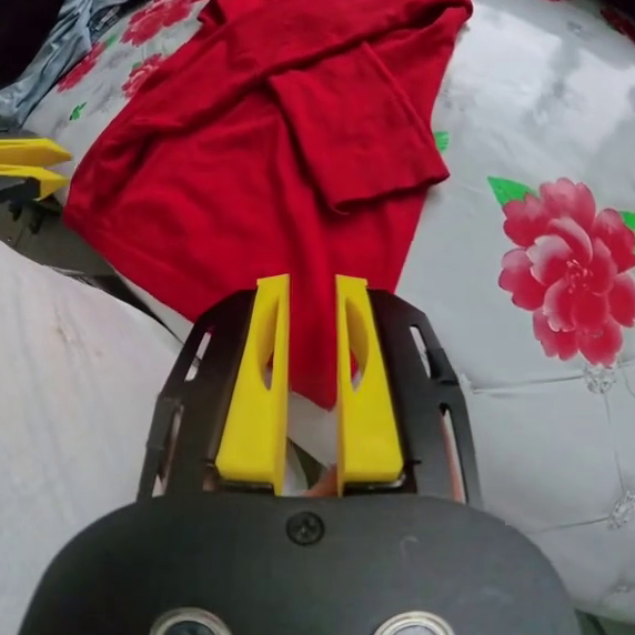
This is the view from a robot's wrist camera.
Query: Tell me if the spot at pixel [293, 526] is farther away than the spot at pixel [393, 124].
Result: no
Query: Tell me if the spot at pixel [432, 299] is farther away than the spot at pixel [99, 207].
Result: no
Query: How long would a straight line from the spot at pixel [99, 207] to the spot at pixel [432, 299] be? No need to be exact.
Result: 37 cm
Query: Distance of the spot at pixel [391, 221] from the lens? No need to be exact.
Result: 23 cm
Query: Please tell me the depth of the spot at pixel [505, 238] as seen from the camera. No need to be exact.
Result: 22 cm
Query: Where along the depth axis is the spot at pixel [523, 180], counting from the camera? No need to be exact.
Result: 22 cm
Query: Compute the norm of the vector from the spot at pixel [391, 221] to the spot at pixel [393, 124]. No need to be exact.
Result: 9 cm
